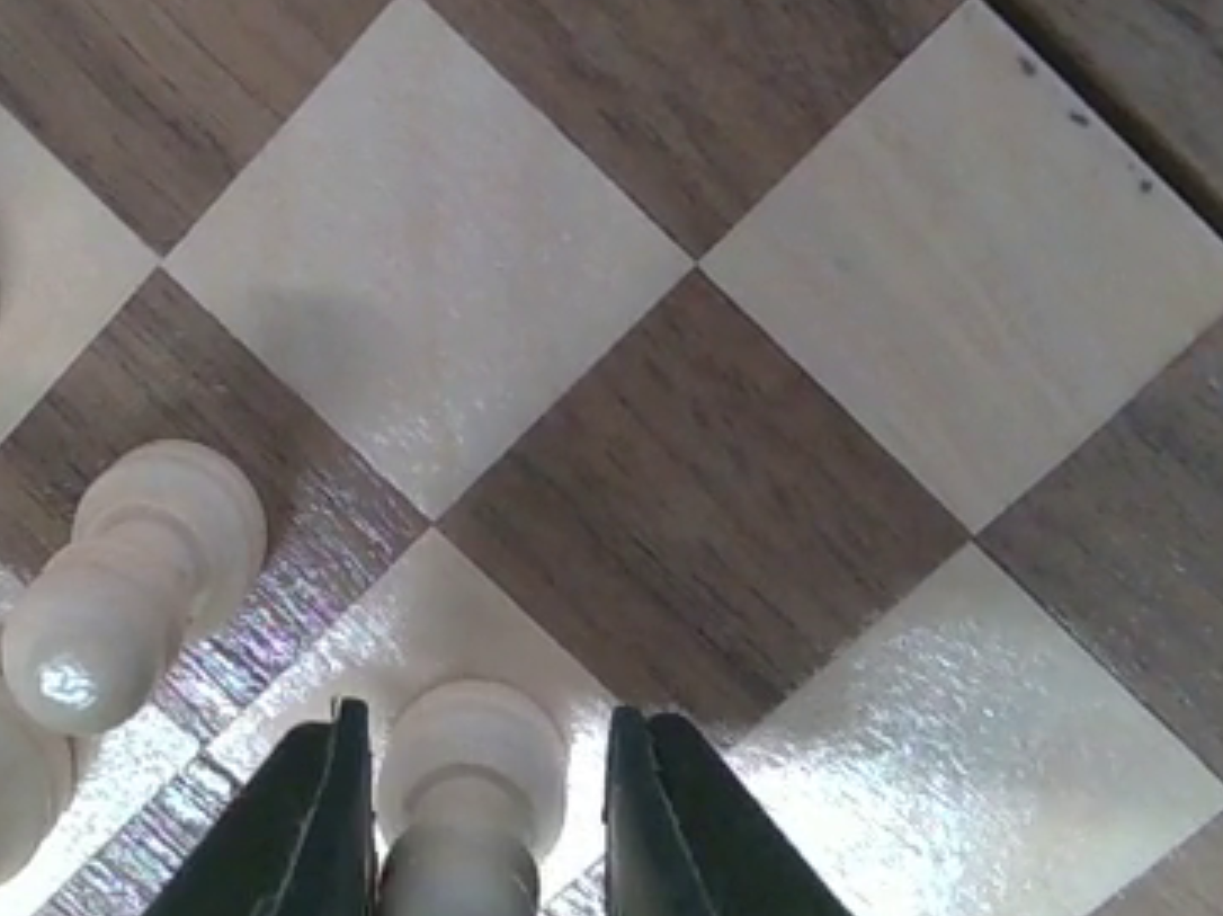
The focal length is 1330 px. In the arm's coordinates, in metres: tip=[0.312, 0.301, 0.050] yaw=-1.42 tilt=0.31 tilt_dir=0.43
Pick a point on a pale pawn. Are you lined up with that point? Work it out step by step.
Pale pawn: pixel (471, 863)
Going straight down, the gripper lands at: (487, 788)
Error right in the image: about 0.000 m
Error up in the image: about -0.001 m
Image right, in the arm's axes = (cos(yaw), sin(yaw)) = (cos(-1.42), sin(-1.42)) = (0.150, -0.989)
Image up, in the arm's axes = (-sin(yaw), cos(yaw)) = (0.989, 0.150)
Move = error right * image right + error up * image up = 0.000 * (0.150, -0.989) + (-0.001) * (0.989, 0.150) = (-0.001, 0.000) m
Goal = tip + move = (0.312, 0.301) + (-0.001, 0.000) = (0.311, 0.301) m
Length of the move = sqrt((-0.001)^2 + 0.000^2) = 0.001 m
Lined up (within 0.02 m)? 0.001 < 0.02, so yes
